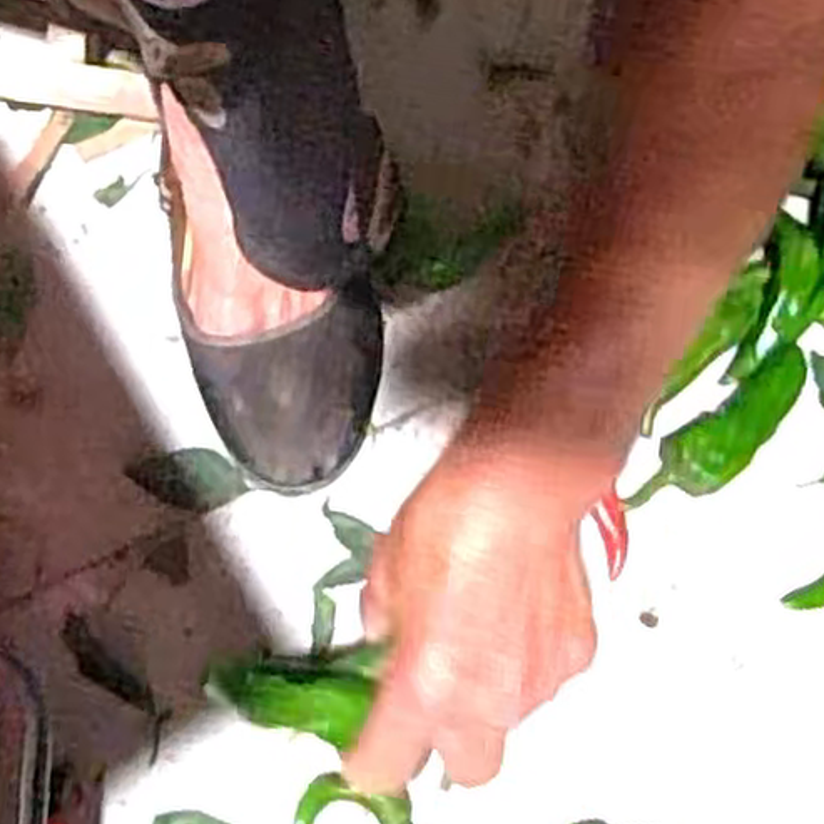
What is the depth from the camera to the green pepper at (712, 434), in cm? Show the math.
Edge pixels: (636, 504), (808, 363)
Real span across the line of sight ≈ 10.0 cm
Span in pixels = √((808 - 636)² + (504 - 363)²) = 222 px
Focal length ≈ 1180 px
Distance from the camera = focal length · real span / span in pixels = 1180 · 10.0 / 222 = 53.2 cm
